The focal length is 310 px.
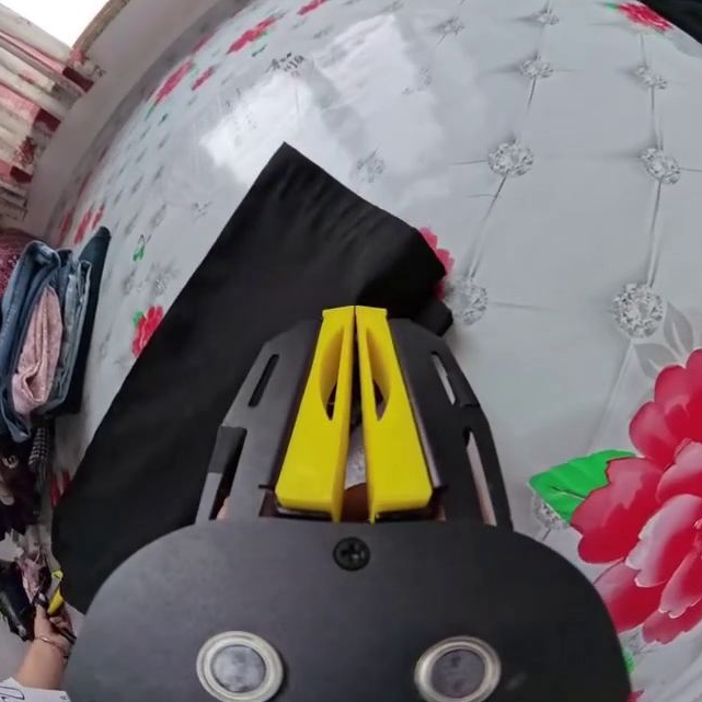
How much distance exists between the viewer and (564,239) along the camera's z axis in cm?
16.2

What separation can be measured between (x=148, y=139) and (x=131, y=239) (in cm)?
37.6

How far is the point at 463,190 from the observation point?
19.7 centimetres

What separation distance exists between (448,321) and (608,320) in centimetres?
10.1

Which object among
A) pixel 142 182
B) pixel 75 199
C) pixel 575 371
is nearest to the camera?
pixel 575 371

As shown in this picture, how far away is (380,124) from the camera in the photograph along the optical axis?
0.786 feet

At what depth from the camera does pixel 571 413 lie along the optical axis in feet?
0.491

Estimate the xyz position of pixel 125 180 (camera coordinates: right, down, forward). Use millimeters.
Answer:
(-557, -404, 554)

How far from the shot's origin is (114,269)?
44.9 cm

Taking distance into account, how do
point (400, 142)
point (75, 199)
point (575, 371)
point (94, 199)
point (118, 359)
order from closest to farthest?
point (575, 371)
point (400, 142)
point (118, 359)
point (94, 199)
point (75, 199)

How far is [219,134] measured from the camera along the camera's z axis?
0.373 m

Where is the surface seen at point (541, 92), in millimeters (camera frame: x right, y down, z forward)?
(168, -213, 173)

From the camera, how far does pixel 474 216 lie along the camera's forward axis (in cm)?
19.1

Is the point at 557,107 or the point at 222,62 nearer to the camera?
the point at 557,107

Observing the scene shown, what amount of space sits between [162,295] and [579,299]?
427 millimetres

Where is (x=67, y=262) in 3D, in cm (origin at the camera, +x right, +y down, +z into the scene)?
(-55.1, -15.4, 42.4)

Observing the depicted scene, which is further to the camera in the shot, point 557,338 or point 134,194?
point 134,194

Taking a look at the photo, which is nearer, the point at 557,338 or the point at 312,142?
the point at 557,338

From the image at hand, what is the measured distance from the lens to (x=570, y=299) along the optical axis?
15.8cm

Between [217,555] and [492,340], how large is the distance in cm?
17.5

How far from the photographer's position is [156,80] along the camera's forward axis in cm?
74.9

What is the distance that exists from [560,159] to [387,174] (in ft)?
0.456

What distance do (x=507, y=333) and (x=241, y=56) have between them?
28.99 inches
